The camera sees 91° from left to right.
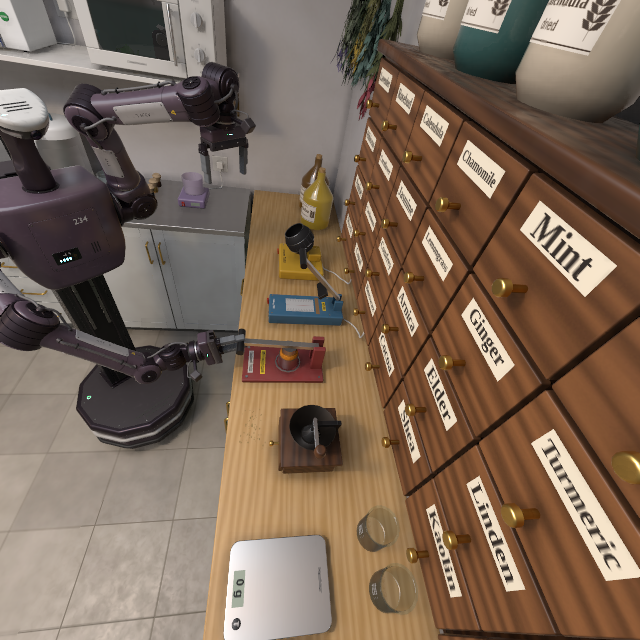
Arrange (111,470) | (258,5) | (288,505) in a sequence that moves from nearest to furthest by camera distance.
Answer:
1. (288,505)
2. (258,5)
3. (111,470)

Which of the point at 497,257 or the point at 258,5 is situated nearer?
the point at 497,257

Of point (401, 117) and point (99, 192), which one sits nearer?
point (401, 117)

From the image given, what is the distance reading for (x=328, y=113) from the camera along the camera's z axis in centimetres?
169.8

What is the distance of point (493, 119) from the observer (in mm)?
294

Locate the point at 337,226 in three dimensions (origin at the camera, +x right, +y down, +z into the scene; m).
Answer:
(0.100, -0.537, 1.804)

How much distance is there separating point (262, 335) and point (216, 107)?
2.327ft

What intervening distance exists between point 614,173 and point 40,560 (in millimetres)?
2056

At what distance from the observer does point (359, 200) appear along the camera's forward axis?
75.1cm

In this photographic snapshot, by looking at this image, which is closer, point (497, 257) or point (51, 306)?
point (497, 257)

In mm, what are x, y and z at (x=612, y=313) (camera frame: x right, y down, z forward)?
(180, -4, 194)

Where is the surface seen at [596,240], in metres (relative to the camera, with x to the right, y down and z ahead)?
(0.180, -0.052, 0.205)

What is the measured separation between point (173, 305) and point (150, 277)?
0.756ft

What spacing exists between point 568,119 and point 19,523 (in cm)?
217.8

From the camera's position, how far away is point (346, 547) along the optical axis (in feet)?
2.504

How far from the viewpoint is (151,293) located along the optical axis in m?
1.877

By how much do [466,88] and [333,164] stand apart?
1699 mm

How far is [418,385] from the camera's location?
1.415 feet

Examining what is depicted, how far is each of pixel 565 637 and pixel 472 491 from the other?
0.352ft

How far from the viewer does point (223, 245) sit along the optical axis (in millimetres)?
1681

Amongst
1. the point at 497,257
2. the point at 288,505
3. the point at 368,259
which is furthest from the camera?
the point at 288,505

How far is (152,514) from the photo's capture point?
1.471 m

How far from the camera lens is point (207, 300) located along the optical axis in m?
1.957
